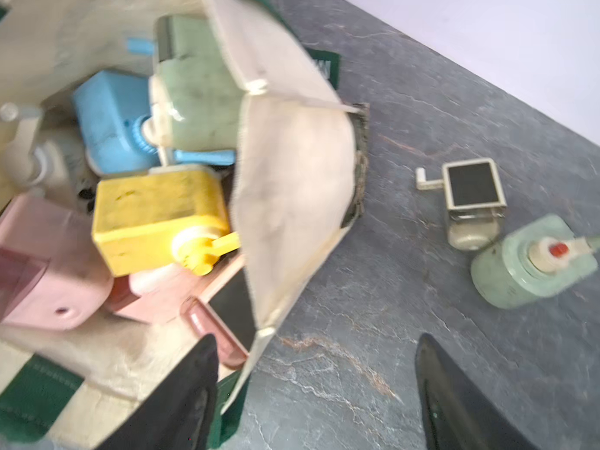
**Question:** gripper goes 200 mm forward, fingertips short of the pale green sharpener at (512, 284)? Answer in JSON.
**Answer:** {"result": false}

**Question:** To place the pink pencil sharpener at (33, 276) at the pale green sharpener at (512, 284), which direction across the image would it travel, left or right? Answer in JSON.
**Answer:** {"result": "right"}

